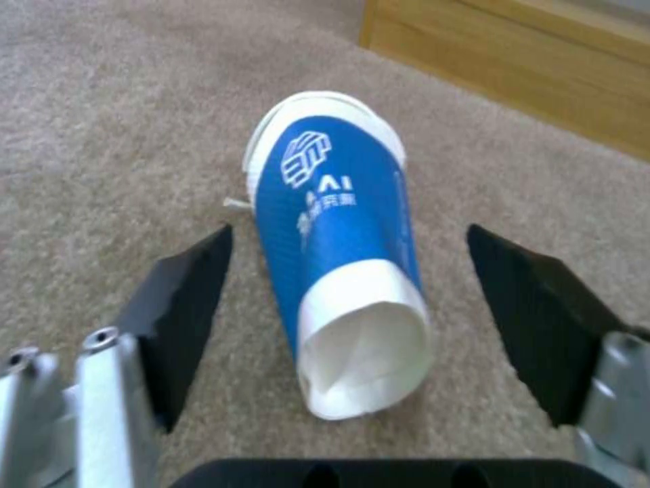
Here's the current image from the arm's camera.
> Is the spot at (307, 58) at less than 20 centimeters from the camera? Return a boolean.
false
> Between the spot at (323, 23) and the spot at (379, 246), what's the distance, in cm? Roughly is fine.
approx 47 centimeters
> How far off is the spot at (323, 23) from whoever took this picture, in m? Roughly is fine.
The spot at (323, 23) sits about 0.52 meters away.
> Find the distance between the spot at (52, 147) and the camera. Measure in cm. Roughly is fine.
Depth: 23 centimeters.
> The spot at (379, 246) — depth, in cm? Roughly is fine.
Around 13 centimeters.
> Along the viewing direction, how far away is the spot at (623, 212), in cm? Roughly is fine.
32 centimeters.
